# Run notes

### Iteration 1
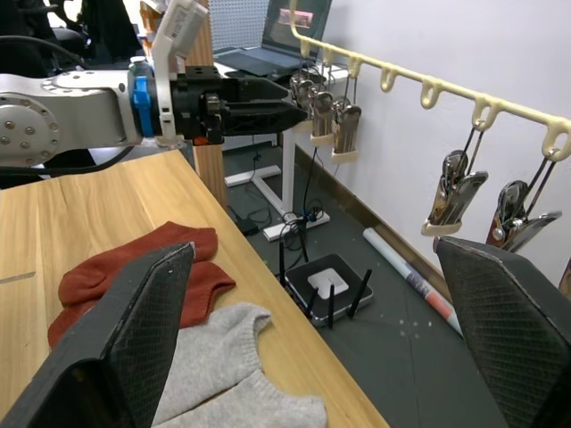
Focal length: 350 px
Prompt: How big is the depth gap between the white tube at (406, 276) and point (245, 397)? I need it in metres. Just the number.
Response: 0.875

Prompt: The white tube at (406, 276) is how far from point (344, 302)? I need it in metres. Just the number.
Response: 0.264

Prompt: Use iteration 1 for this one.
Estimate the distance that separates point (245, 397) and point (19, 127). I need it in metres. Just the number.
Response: 0.275

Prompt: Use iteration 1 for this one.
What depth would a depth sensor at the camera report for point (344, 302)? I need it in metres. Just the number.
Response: 1.068


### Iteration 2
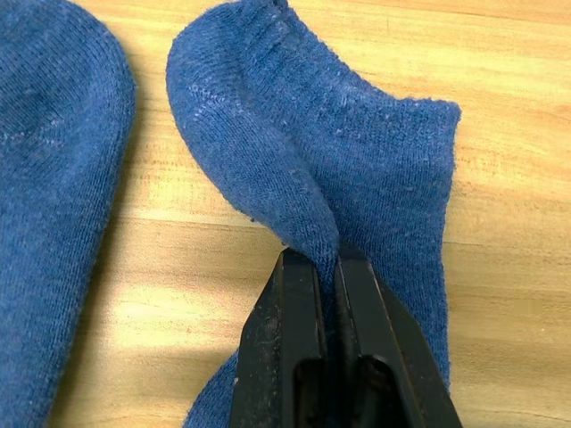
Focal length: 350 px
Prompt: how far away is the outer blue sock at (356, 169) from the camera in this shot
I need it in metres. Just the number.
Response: 0.104


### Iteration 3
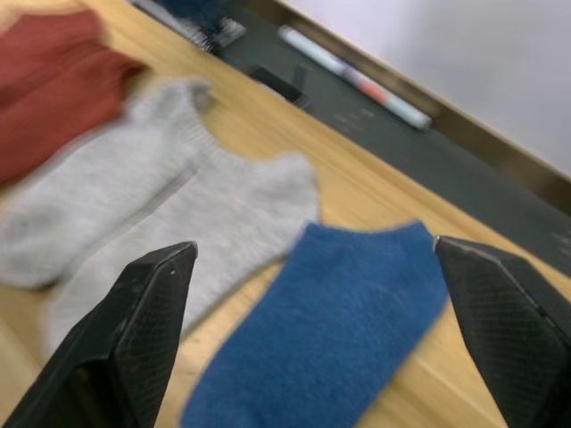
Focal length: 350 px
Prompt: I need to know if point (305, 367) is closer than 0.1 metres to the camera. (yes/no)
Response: no

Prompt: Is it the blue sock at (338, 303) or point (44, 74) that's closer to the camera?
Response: blue sock at (338, 303)

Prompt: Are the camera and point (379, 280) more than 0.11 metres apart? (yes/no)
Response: yes

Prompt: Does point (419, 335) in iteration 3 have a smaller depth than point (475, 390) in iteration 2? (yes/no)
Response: no


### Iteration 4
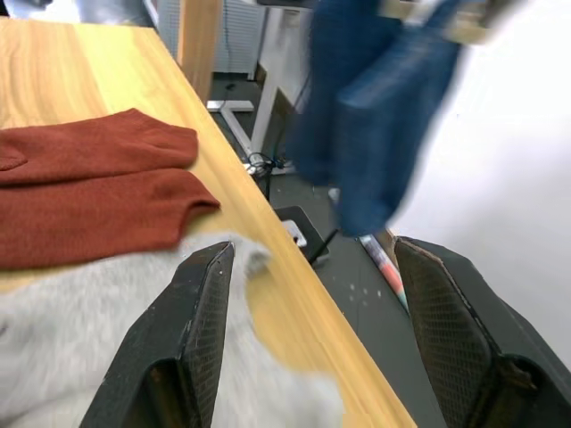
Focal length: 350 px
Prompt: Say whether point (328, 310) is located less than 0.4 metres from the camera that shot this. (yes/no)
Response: yes

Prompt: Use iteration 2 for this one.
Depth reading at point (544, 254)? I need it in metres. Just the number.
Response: 0.116

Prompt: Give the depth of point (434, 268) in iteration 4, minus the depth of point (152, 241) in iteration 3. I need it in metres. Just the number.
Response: -0.145

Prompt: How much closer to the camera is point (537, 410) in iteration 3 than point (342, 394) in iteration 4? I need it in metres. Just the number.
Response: 0.160

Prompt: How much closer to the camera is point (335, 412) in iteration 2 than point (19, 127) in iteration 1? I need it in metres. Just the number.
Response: 0.164

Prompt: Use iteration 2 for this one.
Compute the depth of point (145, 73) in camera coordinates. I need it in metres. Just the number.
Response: 0.120

